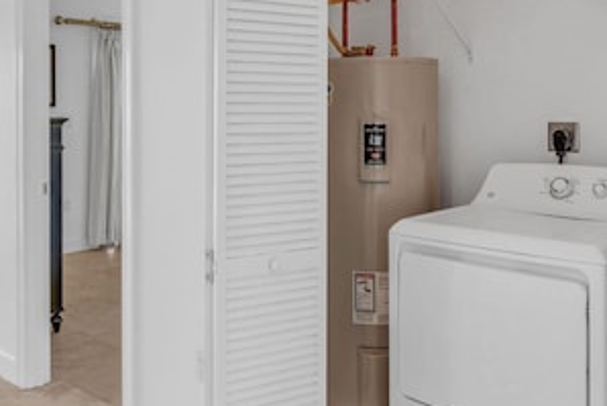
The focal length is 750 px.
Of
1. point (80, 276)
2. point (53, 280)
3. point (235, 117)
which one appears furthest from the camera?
point (80, 276)

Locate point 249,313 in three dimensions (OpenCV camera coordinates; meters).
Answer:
(-0.16, 0.30, 2.14)

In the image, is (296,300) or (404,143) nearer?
(296,300)

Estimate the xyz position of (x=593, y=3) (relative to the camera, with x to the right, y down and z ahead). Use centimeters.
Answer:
(112, -78, 297)

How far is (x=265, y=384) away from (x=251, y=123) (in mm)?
742

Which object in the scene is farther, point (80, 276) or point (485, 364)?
point (80, 276)

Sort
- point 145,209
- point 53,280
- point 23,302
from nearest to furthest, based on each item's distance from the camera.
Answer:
point 145,209 < point 23,302 < point 53,280

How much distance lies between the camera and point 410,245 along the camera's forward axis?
2.49 meters

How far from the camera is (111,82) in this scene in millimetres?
6400

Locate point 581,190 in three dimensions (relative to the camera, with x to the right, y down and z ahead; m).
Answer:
(0.96, -0.05, 2.73)

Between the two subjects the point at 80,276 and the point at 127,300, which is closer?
the point at 127,300

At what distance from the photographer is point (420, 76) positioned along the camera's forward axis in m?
2.98

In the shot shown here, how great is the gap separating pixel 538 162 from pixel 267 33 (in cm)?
154

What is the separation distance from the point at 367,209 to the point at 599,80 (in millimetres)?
1027

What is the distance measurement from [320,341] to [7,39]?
2.12 m

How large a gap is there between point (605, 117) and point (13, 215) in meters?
2.57

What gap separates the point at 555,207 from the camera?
2.78 meters

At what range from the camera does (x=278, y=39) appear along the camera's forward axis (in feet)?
6.89

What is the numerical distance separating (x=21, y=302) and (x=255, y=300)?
67.0 inches

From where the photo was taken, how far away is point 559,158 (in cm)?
303

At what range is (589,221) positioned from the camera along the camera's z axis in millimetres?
2620

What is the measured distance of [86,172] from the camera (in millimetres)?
6426

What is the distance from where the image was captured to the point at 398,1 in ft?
11.5
